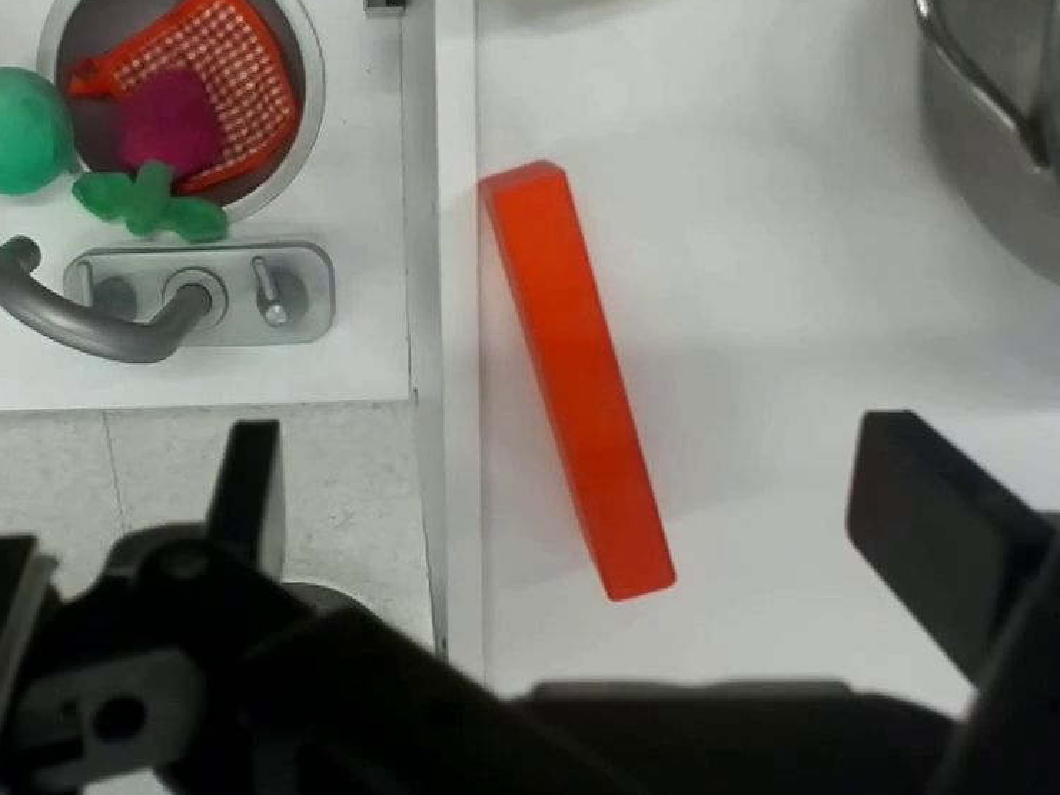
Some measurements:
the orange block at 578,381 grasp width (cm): 1.7
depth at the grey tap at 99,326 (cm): 46.5
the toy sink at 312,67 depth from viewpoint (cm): 59.2
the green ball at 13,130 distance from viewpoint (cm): 54.6
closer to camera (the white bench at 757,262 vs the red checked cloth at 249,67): white bench
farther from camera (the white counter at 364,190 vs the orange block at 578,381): white counter
